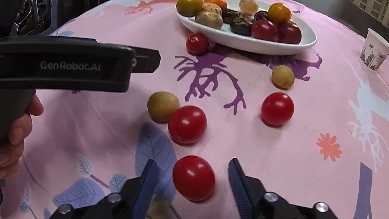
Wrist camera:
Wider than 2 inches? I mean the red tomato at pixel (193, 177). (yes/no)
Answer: No.
